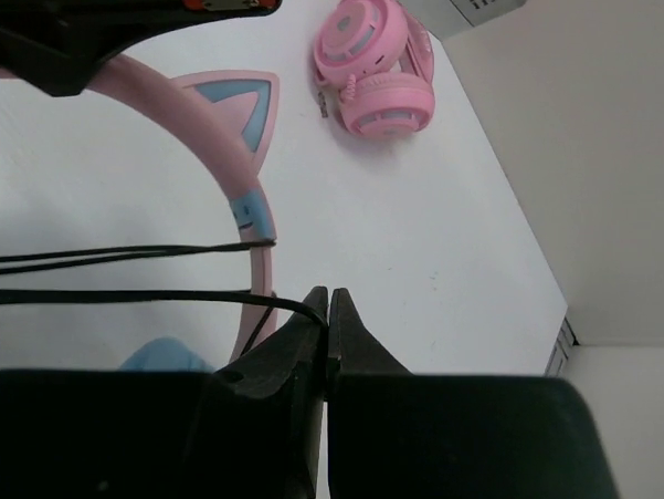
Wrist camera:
- point (270,253) compared to point (102,320), nearer: Point (270,253).
- closest to lens, point (517,293) or point (295,124): Point (295,124).
- depth to point (459,81): 70cm.
